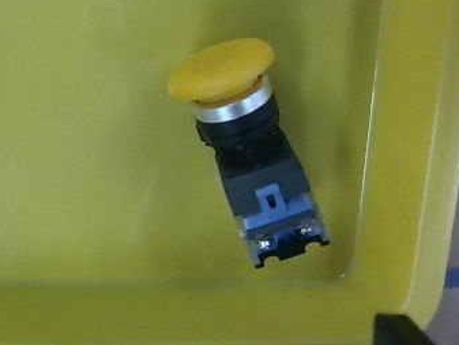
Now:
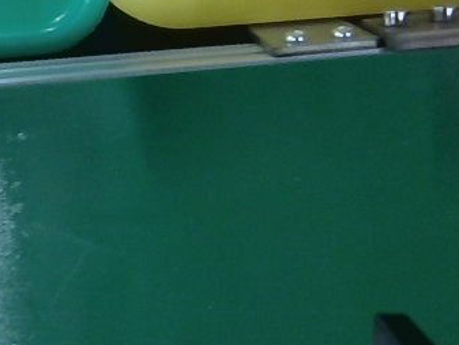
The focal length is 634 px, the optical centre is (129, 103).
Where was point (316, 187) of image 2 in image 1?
out of view
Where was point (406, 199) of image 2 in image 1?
out of view
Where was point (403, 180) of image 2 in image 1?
out of view
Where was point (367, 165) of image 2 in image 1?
out of view
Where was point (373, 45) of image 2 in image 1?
out of view
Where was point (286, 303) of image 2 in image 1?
out of view
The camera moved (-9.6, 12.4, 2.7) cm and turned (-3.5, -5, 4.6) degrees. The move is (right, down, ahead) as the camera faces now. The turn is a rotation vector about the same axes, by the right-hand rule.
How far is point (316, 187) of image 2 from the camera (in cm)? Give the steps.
In image 1: out of view, so can't triangulate
Estimated depth ≈ 20.5 cm
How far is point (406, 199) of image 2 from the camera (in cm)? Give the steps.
In image 1: out of view, so can't triangulate
Estimated depth ≈ 20.5 cm
